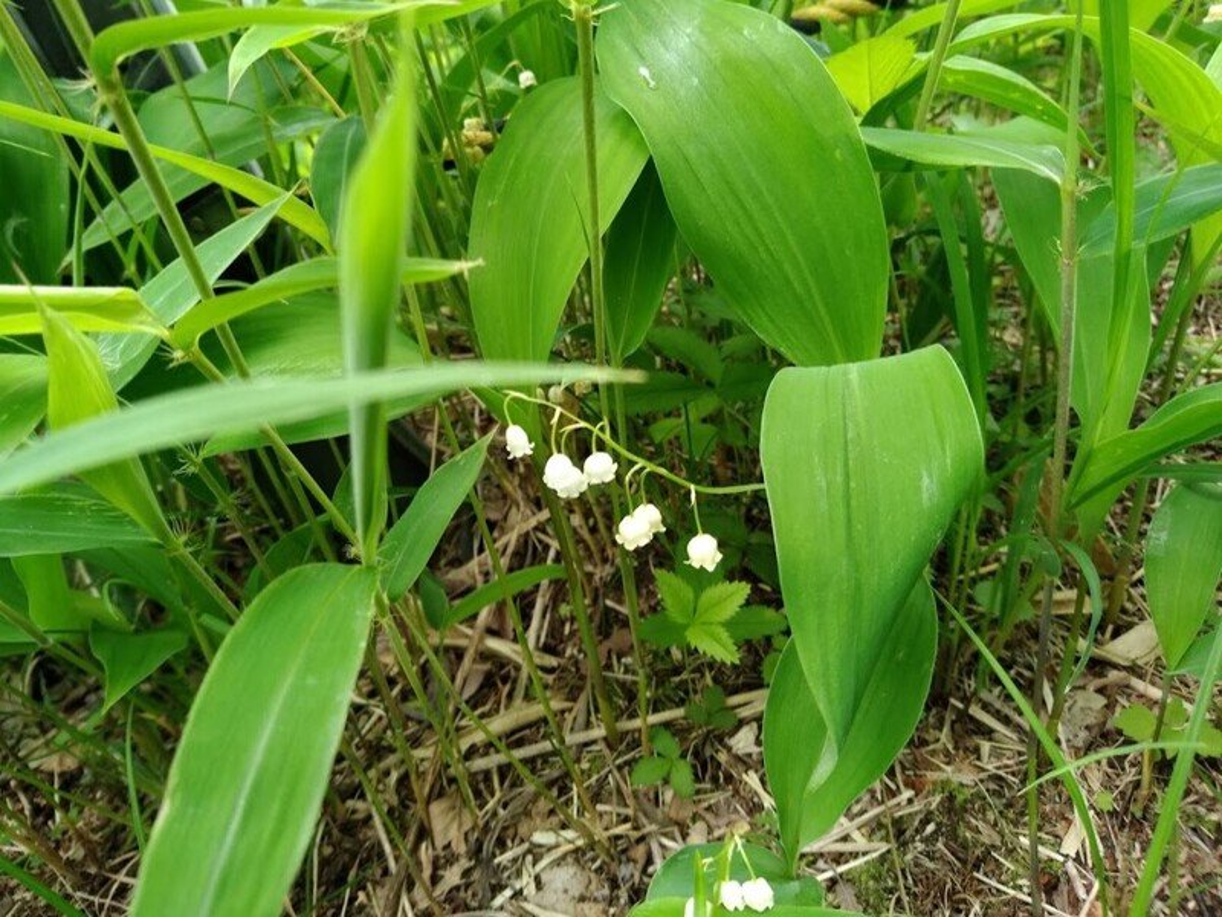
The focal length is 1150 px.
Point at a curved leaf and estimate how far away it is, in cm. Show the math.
Location: (862, 517)
Endpoints: (793, 852), (885, 361)
Size in pixels = sqrt((885 - 793)^2 + (852 - 361)^2) = 500 px
Real size ≈ 14.1 cm
Distance = focal length * real size / size in pixels = 1150 * 14.1 / 500 = 32.4 cm
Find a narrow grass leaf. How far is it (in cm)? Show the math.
Location: (428, 520)
Endpoints: (384, 587), (486, 436)
Size in pixels = sqrt((486 - 384)^2 + (587 - 436)^2) = 182 px
Real size ≈ 5.9 cm
Distance = focal length * real size / size in pixels = 1150 * 5.9 / 182 = 37.3 cm
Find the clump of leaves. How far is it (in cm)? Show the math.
Location: (707, 618)
Endpoints: (646, 618), (784, 625)
Size in pixels = sqrt((784 - 646)^2 + (625 - 618)^2) = 138 px
Real size ≈ 5.3 cm
Distance = focal length * real size / size in pixels = 1150 * 5.3 / 138 = 44.2 cm
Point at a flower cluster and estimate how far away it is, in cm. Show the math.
Location: (605, 474)
Endpoints: (506, 433), (717, 564)
Size in pixels = sqrt((717 - 506)^2 + (564 - 433)^2) = 248 px
Real size ≈ 8.1 cm
Distance = focal length * real size / size in pixels = 1150 * 8.1 / 248 = 37.6 cm
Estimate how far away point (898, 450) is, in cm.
32.8
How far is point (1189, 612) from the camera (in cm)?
40.7
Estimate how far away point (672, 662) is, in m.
0.535
